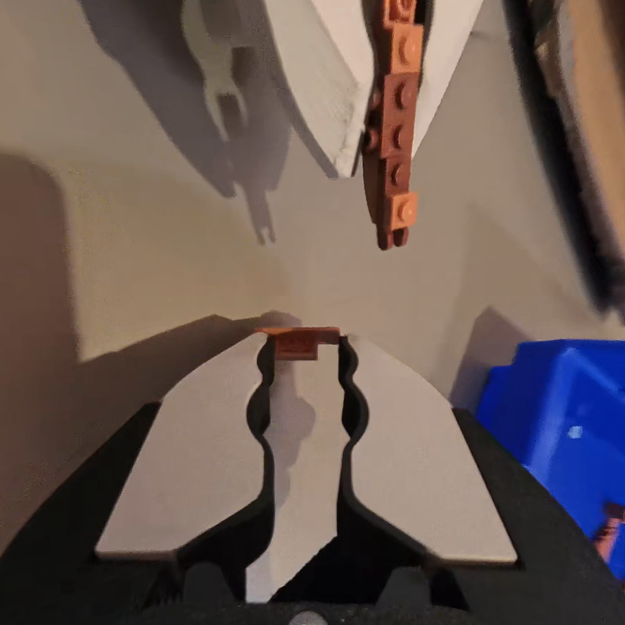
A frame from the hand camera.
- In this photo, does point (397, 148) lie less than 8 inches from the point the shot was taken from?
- yes
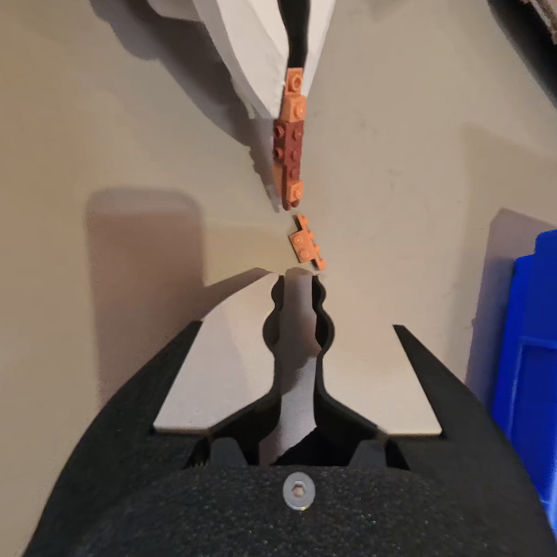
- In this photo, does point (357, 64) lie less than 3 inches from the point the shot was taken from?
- no
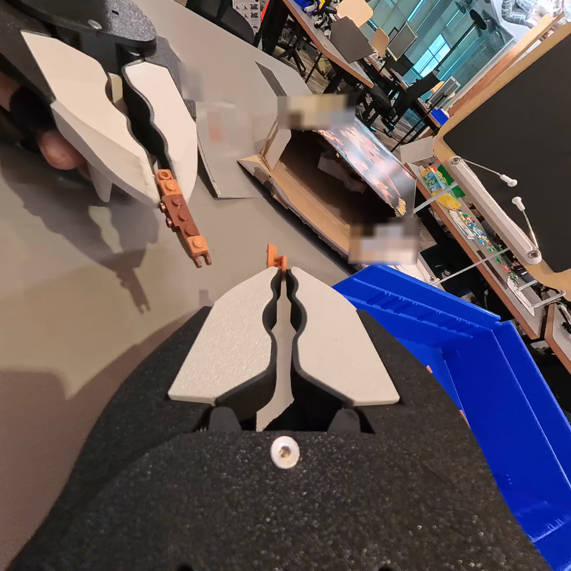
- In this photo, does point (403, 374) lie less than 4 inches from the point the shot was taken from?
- yes
